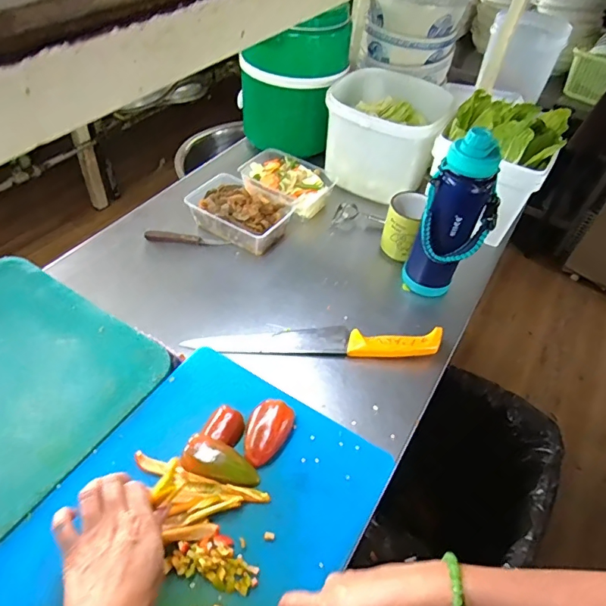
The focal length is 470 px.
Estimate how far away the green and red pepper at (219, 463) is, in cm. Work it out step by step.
Opposite edges: (183, 451), (259, 479)
Actual size ≈ 9.3 cm
Apparent size = sqrt((259 - 183)^2 + (479 - 451)^2) = 81 px
Distance = focal length * actual size / apparent size = 470 * 9.3 / 81 = 54.0 cm
